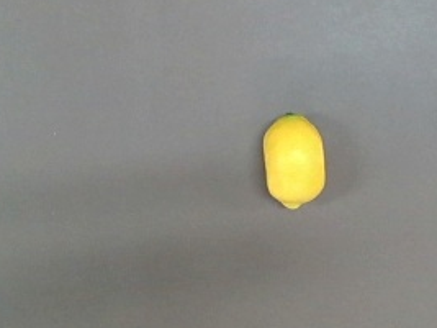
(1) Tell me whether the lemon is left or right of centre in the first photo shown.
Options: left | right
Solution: right
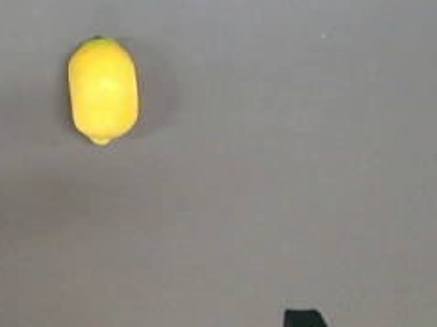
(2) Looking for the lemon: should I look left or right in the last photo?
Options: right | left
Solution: left
